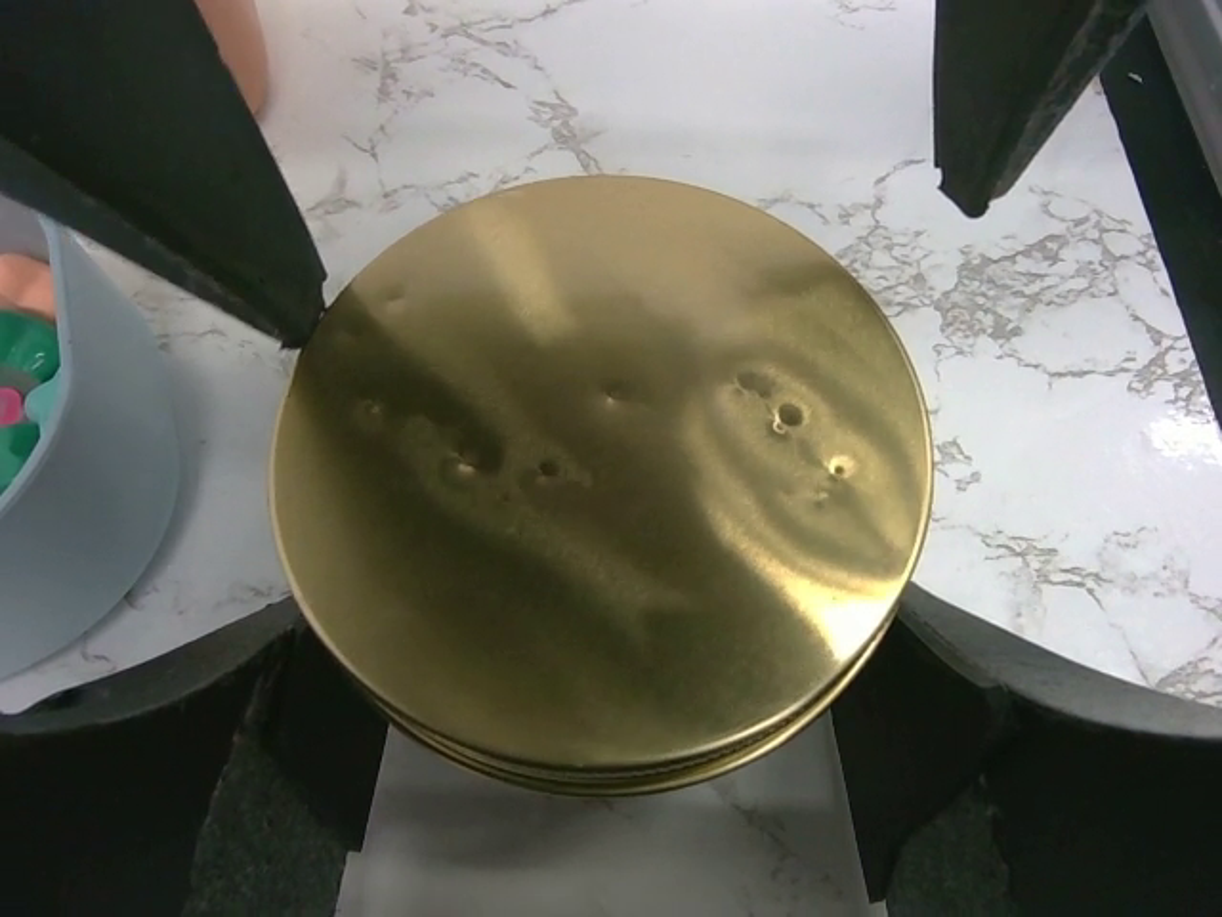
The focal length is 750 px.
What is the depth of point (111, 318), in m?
0.15
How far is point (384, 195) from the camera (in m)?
0.21
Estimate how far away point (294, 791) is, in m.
0.09
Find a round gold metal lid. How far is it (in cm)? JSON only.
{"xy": [604, 467], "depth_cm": 8.9}
